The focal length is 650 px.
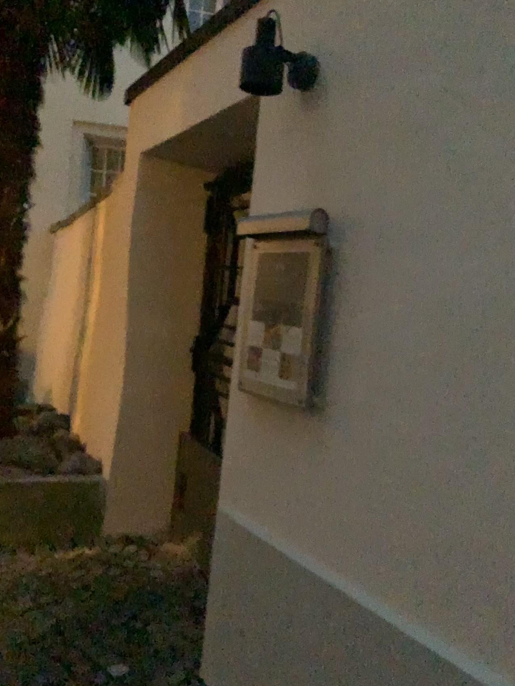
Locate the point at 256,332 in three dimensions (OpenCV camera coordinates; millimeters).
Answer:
(-3, -35, 2111)

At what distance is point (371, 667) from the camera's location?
5.31ft

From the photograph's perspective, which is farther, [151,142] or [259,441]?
[151,142]

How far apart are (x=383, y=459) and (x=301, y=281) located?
1.89 ft

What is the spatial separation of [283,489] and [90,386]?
2561 mm

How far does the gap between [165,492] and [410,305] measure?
2.41 metres

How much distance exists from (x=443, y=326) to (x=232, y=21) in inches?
67.4

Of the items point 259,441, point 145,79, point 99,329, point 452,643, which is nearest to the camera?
point 452,643

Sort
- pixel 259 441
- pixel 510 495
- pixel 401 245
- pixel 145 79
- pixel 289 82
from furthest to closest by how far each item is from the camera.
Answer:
pixel 145 79
pixel 259 441
pixel 289 82
pixel 401 245
pixel 510 495

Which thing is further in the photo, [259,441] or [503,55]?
[259,441]

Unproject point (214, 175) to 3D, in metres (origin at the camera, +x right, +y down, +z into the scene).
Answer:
(-0.24, -0.93, 3.57)

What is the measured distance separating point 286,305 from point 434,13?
0.89 metres

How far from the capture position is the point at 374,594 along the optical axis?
165cm

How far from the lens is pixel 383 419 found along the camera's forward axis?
167cm

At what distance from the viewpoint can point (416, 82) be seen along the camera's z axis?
165 cm

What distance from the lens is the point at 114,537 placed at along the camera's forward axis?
3596 millimetres

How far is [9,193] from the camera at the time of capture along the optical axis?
4.35 meters

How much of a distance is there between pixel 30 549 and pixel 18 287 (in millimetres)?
1886

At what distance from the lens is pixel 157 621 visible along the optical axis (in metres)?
2.70

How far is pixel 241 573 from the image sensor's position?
2151 mm

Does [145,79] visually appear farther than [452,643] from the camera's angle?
Yes

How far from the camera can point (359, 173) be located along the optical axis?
180 centimetres

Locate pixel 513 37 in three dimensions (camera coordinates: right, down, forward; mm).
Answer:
(583, -698, 1442)
